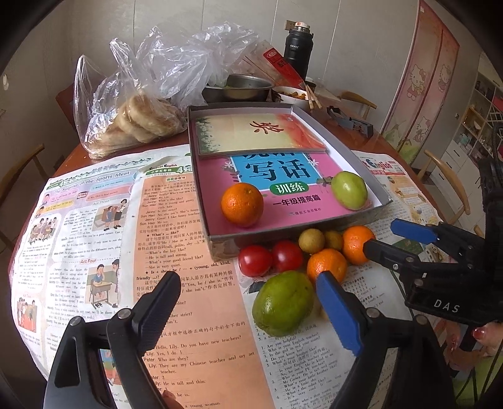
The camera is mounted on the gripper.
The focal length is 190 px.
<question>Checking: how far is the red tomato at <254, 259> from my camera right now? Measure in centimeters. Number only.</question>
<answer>15.2</answer>
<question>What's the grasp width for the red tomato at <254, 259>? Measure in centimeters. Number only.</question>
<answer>2.8</answer>
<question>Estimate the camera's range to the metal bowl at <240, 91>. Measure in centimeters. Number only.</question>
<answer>32.3</answer>
